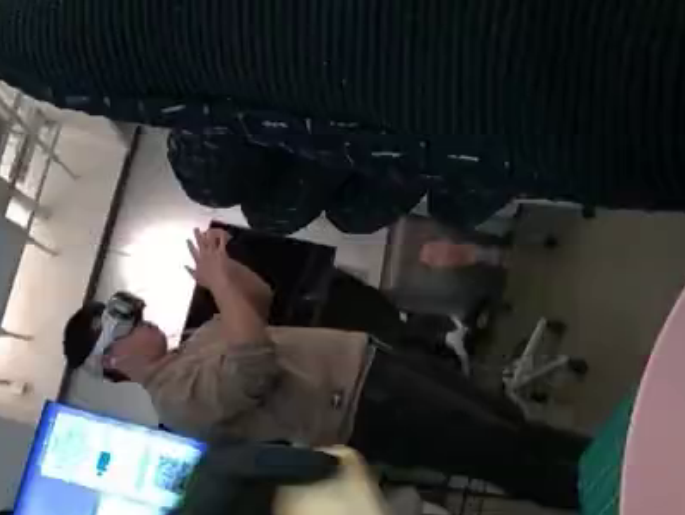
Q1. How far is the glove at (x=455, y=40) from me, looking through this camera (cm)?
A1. approximately 7.2 centimetres

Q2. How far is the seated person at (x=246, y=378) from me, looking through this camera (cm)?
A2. approximately 124.3 centimetres

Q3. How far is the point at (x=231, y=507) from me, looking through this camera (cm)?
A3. approximately 26.3 centimetres

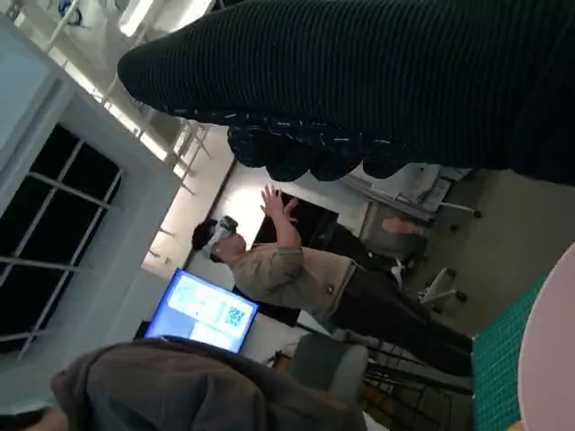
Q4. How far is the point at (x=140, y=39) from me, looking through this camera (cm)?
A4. approximately 284.4 centimetres

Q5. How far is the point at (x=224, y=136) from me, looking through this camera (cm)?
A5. approximately 482.9 centimetres

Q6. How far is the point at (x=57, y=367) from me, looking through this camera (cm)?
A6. approximately 321.6 centimetres

